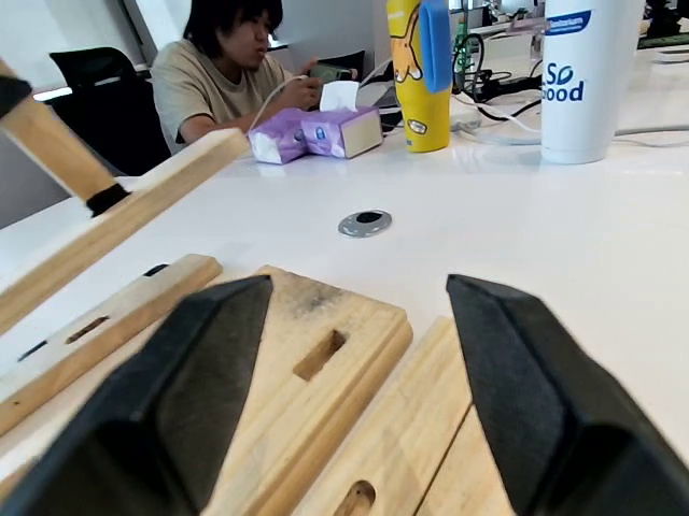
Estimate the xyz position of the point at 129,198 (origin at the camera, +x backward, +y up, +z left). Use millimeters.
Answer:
(-216, 50, 145)

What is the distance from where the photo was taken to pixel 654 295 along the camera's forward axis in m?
0.193

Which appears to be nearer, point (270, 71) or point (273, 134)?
point (273, 134)

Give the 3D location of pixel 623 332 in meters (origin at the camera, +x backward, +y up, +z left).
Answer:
(-0.177, -0.032, -0.149)

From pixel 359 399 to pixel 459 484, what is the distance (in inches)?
2.21

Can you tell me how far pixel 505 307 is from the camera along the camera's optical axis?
69 millimetres

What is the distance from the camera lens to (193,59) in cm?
91.1

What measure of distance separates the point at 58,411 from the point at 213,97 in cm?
98.5

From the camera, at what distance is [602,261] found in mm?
227

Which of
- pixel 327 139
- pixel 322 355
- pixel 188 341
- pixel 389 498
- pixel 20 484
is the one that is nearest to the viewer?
pixel 20 484

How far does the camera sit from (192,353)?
0.203 ft

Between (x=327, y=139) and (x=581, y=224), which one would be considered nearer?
(x=581, y=224)

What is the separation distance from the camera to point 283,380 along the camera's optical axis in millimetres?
167

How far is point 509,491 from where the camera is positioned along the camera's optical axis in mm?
68

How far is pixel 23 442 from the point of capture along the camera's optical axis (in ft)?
0.595

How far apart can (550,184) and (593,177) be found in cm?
4.1

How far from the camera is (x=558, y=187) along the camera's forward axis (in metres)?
0.328

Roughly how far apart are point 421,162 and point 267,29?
787 mm

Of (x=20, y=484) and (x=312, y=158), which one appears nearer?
(x=20, y=484)

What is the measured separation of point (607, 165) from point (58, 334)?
1.752ft

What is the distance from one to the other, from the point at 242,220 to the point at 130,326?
201 mm

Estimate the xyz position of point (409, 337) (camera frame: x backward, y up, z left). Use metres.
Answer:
(-0.189, -0.036, -0.035)

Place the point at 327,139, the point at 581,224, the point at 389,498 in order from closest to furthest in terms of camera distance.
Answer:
the point at 389,498
the point at 581,224
the point at 327,139
